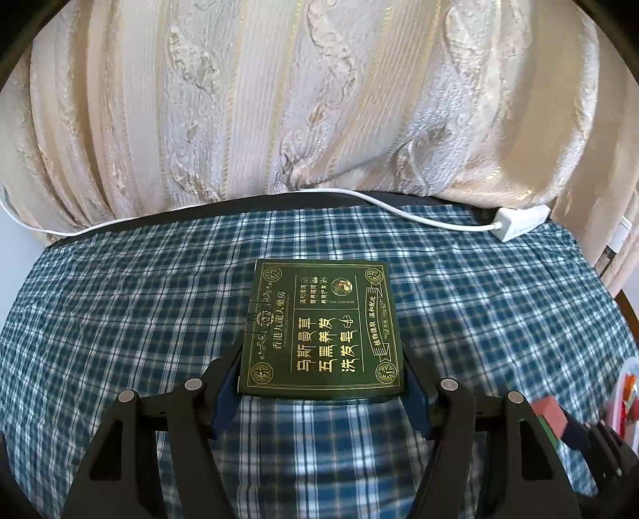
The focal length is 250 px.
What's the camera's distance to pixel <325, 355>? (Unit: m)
0.092 m

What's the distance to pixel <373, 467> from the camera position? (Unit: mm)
122 mm

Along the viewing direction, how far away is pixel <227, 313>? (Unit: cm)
21.4 cm

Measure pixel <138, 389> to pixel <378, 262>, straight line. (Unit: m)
0.217 m

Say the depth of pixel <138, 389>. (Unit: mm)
151 mm

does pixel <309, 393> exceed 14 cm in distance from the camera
No

